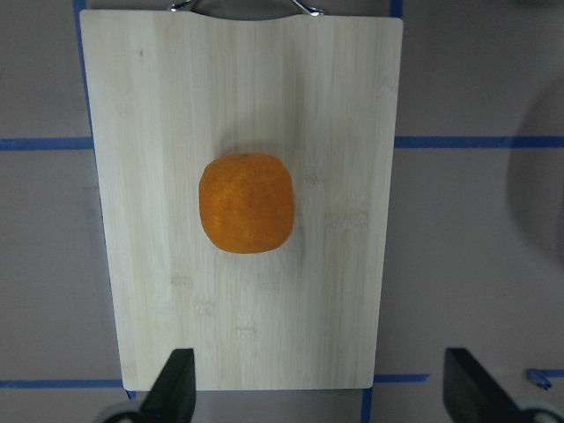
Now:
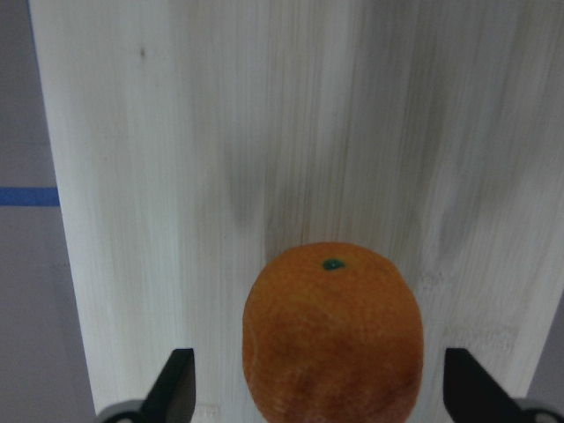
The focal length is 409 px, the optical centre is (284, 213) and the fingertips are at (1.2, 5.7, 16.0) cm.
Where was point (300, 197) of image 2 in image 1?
[231, 132]
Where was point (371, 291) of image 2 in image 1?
[261, 163]
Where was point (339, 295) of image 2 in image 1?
[244, 163]
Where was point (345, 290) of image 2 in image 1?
[247, 161]
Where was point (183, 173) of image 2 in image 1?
[164, 120]
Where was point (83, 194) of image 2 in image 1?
[108, 136]
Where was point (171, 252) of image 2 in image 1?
[158, 169]
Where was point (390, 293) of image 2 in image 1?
[272, 166]
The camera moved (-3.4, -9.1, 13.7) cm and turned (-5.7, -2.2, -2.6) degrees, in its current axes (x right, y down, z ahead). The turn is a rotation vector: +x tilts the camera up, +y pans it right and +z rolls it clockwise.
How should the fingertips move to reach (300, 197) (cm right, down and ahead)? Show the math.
Match in image 1: (231, 132)
Lens distortion: small
With the camera's turn undone = (231, 132) rotated by (5.7, 2.2, 2.6) degrees = (250, 87)
Parallax in y = 87 - 197 = -110 px
Pixels from centre = 87 - 213 = -126 px
Depth = (focal length * move down - pixels from centre * move ahead) / parallax = (409 * (-9.1) - (-126) * 13.7) / (-110) = (-3721.9 - (-1726.2)) / (-110) = -1995.7 / (-110) = 18.1 cm
Right of the camera = (x - centre x) * depth / focal length = (300 - 284) * 18.1 / 409 = 0.7 cm
Down from the camera = (y - centre y) * depth / focal length = (197 - 213) * 18.1 / 409 = -0.7 cm
From the fingertips = (right, down, depth) - fingertips = (0.7, -0.7, 18.1) - (1.2, 5.7, 16.0) = (-0.5, -6.4, 2.1) cm
Is that point where the fingertips would close? no
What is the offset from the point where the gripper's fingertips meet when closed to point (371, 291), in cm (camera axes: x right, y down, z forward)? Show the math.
Match in image 1: (261, 163)
Lens distortion: small
With the camera's turn undone = (261, 163) rotated by (5.7, 2.2, 2.6) degrees = (280, 121)
Parallax in y = 121 - 291 = -170 px
Pixels from centre = 121 - 213 = -92 px
Depth = (focal length * move down - pixels from centre * move ahead) / parallax = (409 * (-9.1) - (-92) * 13.7) / (-170) = (-3721.9 - (-1260.4)) / (-170) = -2461.5 / (-170) = 14.5 cm
Right of the camera = (x - centre x) * depth / focal length = (371 - 284) * 14.5 / 409 = 3.1 cm
Down from the camera = (y - centre y) * depth / focal length = (291 - 213) * 14.5 / 409 = 2.8 cm
From the fingertips = (right, down, depth) - fingertips = (3.1, 2.8, 14.5) - (1.2, 5.7, 16.0) = (1.9, -2.9, -1.5) cm
Is that point where the fingertips would close? no
